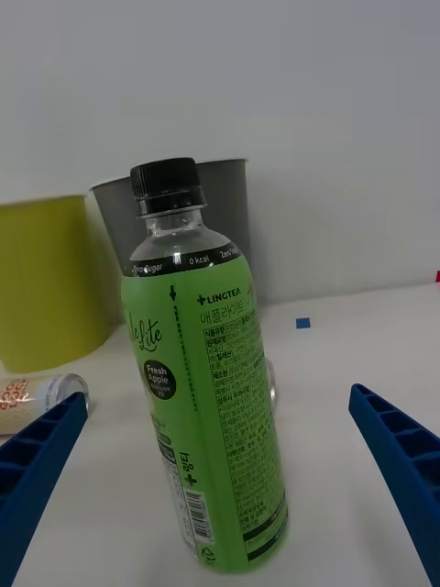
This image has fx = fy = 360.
how wide the green bottle is (inches)? 2.3
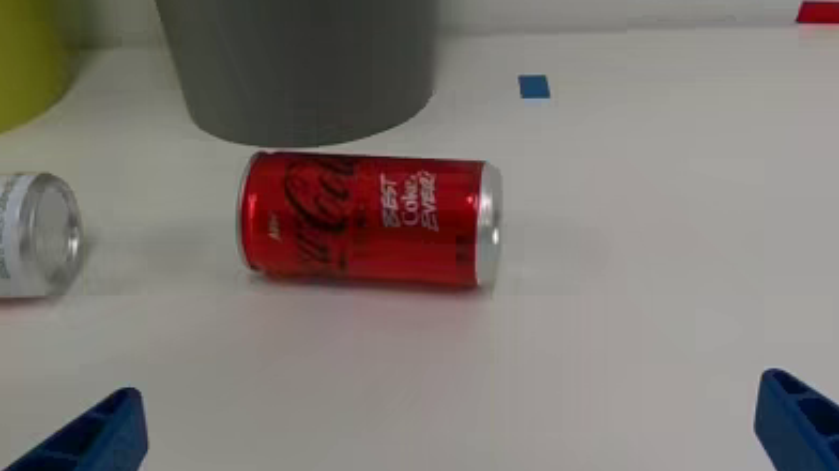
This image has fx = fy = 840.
how wide the slim red metal can is (inches)? 2.1
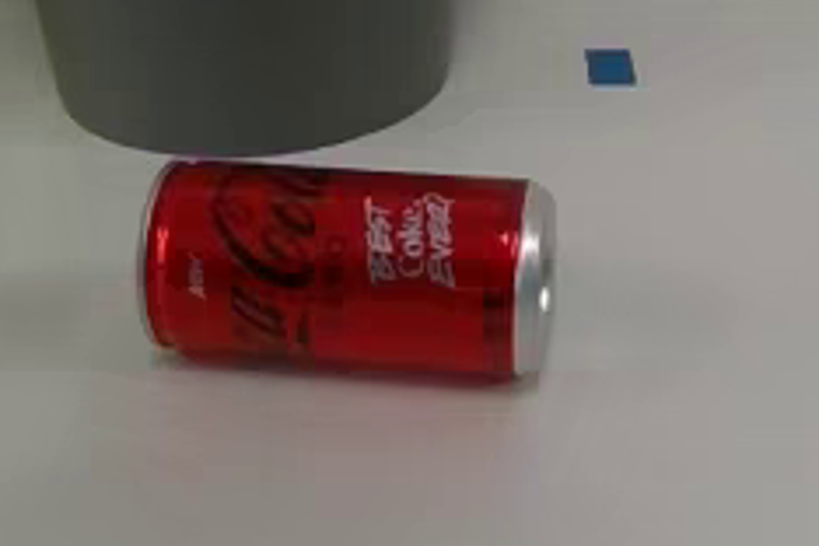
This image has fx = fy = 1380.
how wide the red can is (inches)? 2.1
